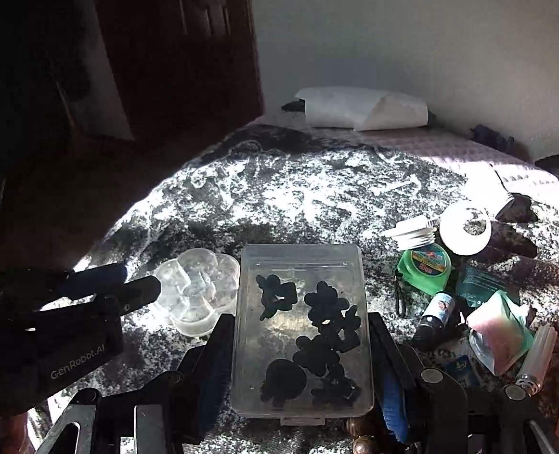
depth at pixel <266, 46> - 705 mm.
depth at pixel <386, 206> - 354 mm.
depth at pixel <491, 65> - 410 mm.
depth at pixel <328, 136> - 497 mm.
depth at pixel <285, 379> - 93 mm.
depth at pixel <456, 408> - 53 mm.
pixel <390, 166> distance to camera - 410 mm.
